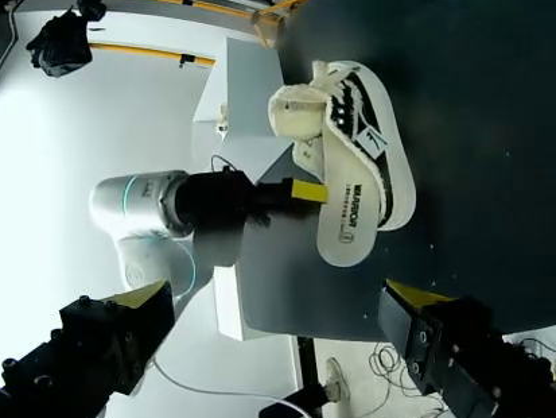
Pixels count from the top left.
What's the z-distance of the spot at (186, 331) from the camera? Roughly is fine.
150 cm

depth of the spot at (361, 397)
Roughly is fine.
130 cm

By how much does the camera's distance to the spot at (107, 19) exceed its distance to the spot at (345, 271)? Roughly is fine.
118 cm

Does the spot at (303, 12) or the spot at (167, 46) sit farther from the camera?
The spot at (167, 46)

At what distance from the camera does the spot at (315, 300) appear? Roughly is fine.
48 cm

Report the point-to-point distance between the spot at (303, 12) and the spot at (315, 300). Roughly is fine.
61 cm

